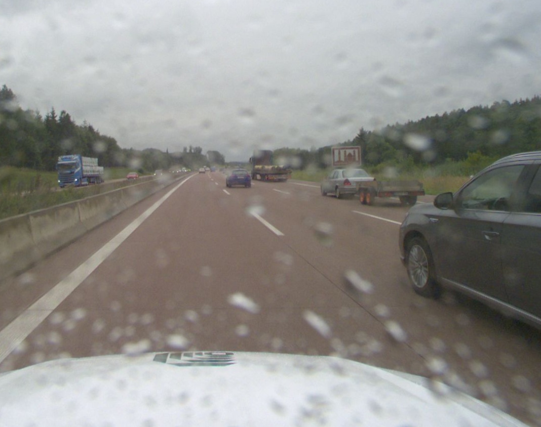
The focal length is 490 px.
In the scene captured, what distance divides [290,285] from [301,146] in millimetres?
46985

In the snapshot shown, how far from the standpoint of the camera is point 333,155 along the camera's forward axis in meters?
52.1

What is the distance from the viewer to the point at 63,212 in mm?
10083

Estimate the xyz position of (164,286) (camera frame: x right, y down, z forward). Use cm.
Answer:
(-142, 93, 635)

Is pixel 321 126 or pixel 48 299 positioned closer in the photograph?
pixel 48 299

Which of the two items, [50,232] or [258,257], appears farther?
[50,232]

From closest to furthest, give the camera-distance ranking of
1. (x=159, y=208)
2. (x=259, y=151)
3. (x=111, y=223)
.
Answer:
(x=111, y=223) → (x=159, y=208) → (x=259, y=151)

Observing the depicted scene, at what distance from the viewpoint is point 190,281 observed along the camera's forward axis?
22.2 feet

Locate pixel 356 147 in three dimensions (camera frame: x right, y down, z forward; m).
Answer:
(8.38, -6.81, 52.62)

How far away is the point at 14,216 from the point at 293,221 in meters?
8.04

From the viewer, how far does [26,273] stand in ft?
22.4

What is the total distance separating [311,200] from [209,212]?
24.4 feet

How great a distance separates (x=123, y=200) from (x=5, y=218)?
1118 cm

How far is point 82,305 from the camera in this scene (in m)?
5.46

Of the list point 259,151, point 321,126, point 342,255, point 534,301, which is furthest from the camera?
point 259,151

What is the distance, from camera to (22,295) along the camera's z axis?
18.8 ft

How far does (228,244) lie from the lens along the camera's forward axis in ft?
32.5

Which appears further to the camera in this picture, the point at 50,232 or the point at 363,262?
the point at 50,232

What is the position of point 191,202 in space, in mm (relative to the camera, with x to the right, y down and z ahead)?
(-3766, -505, 22191)

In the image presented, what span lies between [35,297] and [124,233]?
584 centimetres

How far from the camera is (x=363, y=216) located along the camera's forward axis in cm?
1579

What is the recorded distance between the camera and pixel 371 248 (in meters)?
9.67

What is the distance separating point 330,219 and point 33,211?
856 cm
